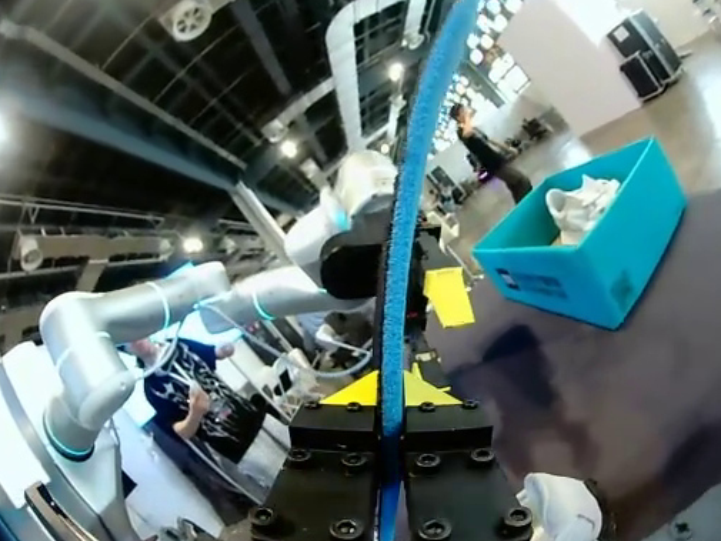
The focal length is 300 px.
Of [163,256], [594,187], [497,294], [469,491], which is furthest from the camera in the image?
[163,256]

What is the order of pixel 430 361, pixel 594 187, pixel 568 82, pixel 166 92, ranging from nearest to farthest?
pixel 430 361, pixel 594 187, pixel 166 92, pixel 568 82

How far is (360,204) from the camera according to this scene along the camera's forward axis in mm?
366

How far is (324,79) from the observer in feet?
16.365

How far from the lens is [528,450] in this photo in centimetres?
26.3

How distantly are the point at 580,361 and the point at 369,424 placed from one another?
37.6 centimetres

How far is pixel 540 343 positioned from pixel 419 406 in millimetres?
432

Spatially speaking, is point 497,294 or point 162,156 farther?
point 162,156

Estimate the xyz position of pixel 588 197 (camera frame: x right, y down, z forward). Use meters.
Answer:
(0.410, -0.132, 0.417)

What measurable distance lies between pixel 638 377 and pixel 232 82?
537.1 cm

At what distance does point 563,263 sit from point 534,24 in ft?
19.671

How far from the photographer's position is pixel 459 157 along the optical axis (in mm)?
7065

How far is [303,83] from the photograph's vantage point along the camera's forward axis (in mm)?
4985

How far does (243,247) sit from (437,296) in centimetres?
751.9

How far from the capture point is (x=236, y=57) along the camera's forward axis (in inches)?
135.25

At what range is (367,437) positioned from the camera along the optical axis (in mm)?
73

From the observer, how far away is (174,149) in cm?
397.2

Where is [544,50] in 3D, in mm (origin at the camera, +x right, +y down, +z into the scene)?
(3237, -4048, 3602)

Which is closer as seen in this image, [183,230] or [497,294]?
[497,294]

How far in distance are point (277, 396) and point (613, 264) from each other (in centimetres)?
358.2

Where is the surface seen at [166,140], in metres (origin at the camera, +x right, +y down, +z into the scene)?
(-3.189, -2.024, 3.771)

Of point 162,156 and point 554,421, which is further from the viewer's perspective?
point 162,156

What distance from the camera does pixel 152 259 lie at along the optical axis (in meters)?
5.226
